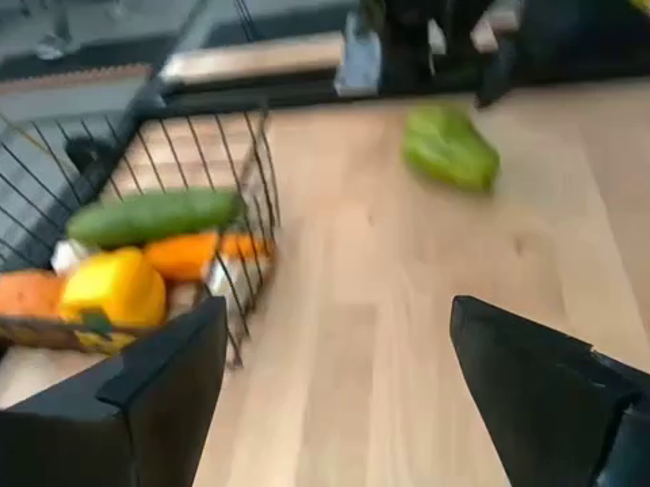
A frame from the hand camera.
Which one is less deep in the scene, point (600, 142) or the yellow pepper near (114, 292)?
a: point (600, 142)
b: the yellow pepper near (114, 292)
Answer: b: the yellow pepper near (114, 292)
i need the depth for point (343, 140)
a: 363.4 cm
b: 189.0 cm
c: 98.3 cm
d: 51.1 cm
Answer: d: 51.1 cm
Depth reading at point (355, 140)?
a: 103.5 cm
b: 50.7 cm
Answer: b: 50.7 cm
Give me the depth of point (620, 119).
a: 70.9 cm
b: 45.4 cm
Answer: b: 45.4 cm
